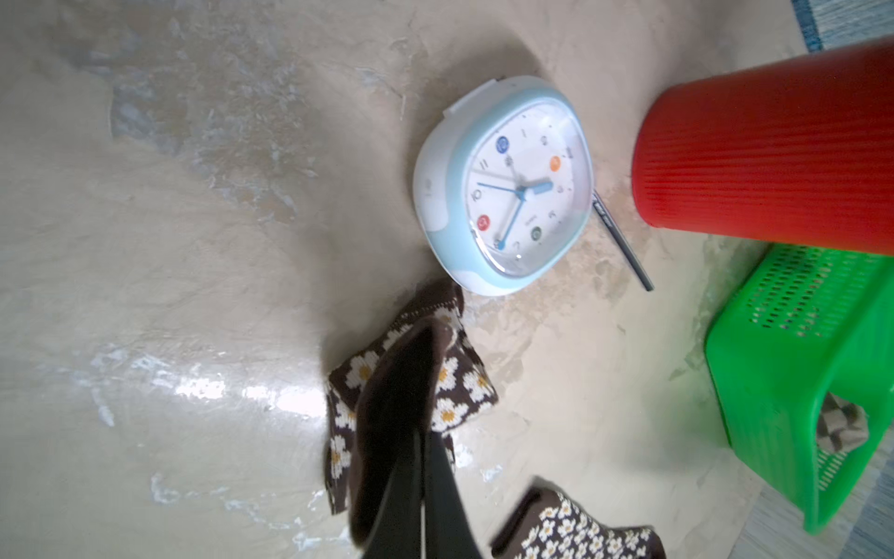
Prompt: What width must the gripper clear to close on the clock at pixel 504,166? Measure in m.
Response: 0.092

Prompt: Depth reading at the clock at pixel 504,166? Measure in m.
Response: 0.145

Prompt: Give the 3D distance separating the clock at pixel 504,166 and the green basket at pixel 802,332. Measure in m.
Response: 0.344

Prompt: I want to know how far the green basket at pixel 802,332 is from the camera. Measure in m.
Response: 0.281

